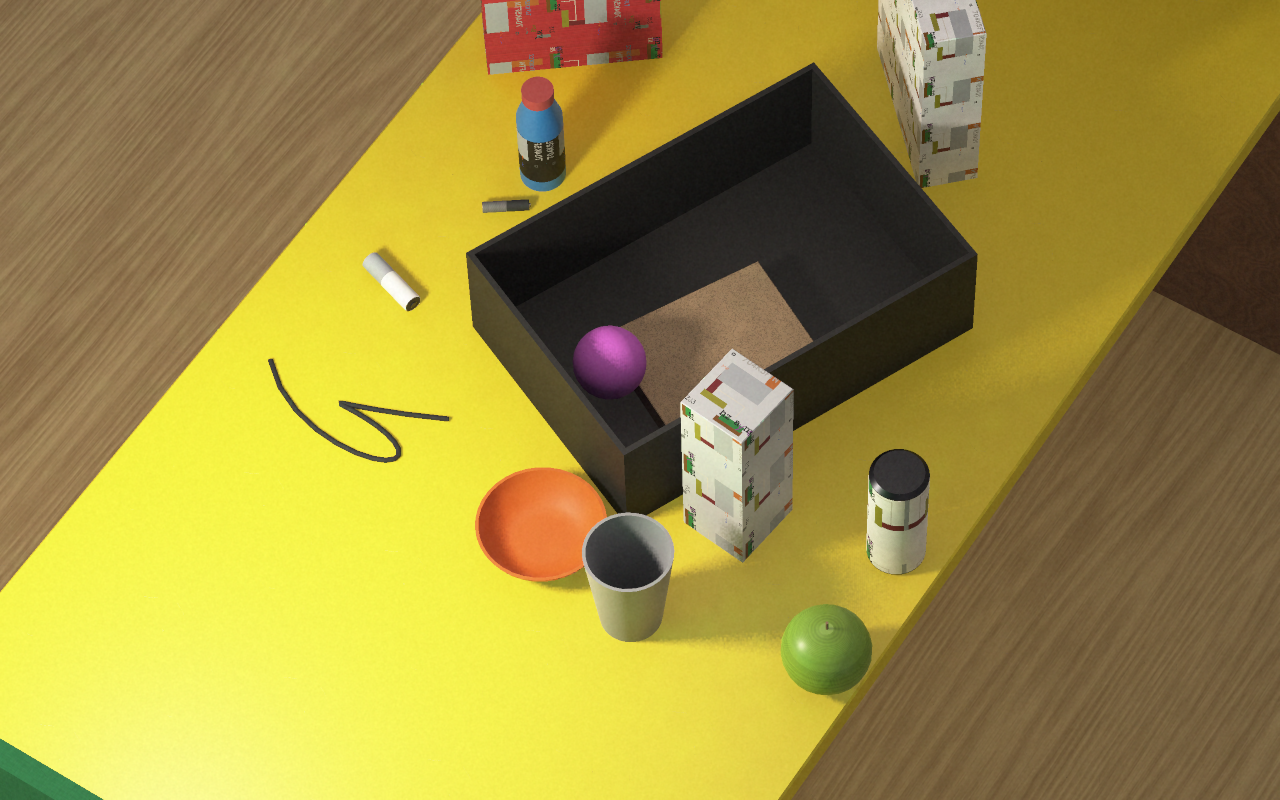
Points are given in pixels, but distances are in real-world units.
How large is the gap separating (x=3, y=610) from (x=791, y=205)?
32.55 inches

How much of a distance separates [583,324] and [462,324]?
112mm

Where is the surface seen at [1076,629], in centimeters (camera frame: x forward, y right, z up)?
(499.3, 46.1, -24.3)

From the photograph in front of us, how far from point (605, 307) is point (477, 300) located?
0.432ft

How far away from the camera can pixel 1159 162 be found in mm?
4438

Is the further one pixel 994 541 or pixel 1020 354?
pixel 994 541

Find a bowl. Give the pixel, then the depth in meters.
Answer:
[538,523], 4.235 meters

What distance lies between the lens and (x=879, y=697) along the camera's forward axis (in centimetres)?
495.4

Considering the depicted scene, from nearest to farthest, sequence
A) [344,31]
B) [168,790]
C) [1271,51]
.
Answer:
[168,790]
[1271,51]
[344,31]

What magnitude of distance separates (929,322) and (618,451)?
33.6cm

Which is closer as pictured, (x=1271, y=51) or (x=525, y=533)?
(x=525, y=533)

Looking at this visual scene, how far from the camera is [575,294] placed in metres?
4.369

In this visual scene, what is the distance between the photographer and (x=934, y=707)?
4946 mm

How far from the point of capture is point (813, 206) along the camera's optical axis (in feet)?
14.489

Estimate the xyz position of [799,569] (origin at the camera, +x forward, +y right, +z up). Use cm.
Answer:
(420.7, 14.2, -15.1)

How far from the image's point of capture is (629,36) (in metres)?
4.483

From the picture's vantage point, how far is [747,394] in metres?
4.070

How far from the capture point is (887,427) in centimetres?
428.6
